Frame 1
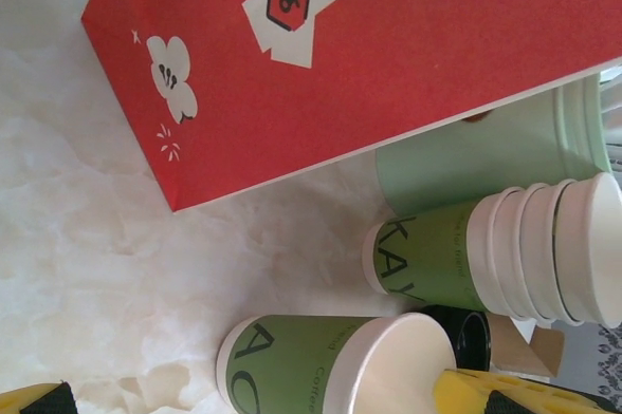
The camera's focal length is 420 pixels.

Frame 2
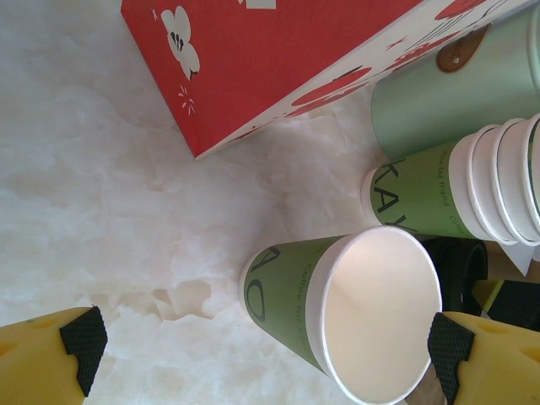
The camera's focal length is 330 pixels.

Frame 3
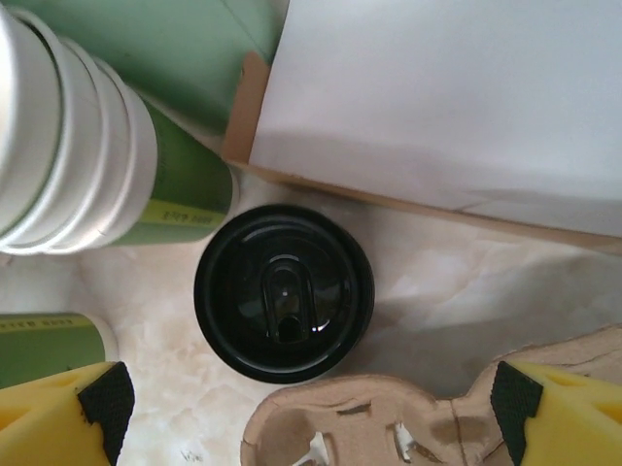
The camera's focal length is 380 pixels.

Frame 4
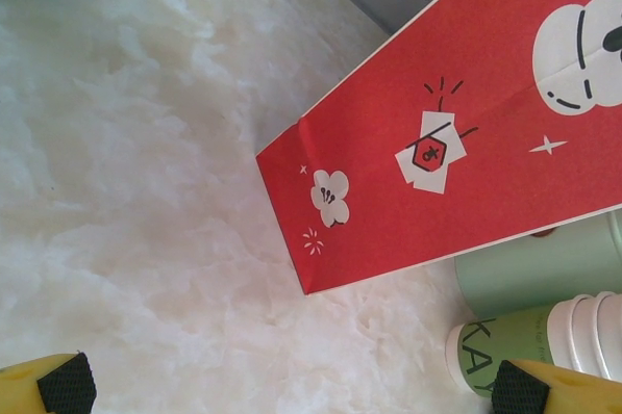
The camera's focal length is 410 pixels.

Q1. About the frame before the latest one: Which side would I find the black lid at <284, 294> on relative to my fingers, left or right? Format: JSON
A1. {"value": "left"}

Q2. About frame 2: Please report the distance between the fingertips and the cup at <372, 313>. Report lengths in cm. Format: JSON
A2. {"value_cm": 14.3}

